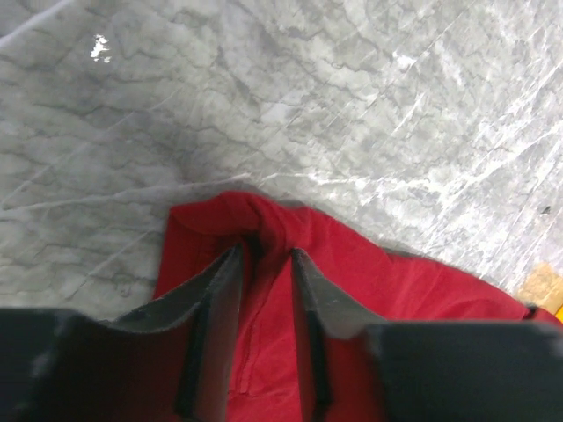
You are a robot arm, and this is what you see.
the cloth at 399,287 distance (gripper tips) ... 13.5cm
